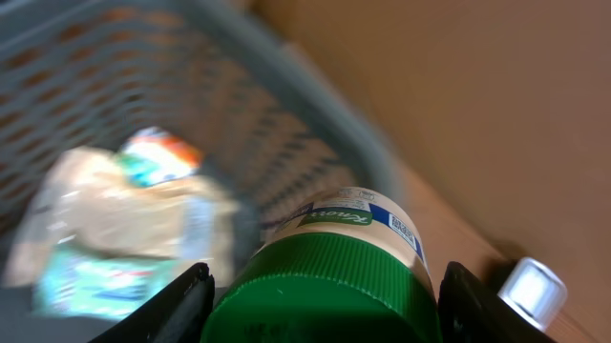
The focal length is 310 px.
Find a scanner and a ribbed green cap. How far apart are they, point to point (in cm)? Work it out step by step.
Scanner: at (532, 285), depth ≈ 55.4 cm
Ribbed green cap: at (328, 292), depth ≈ 6.7 cm
Gap in the image plane ≈ 44.0 cm
Depth gap = 55.4 − 6.7 = 48.7 cm
Total distance = √(gap in the image plane² + depth gap²) = √(44.0² + 48.7²) = 65.6 cm
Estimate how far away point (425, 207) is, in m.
0.62
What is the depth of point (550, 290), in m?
0.56
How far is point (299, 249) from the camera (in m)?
0.08
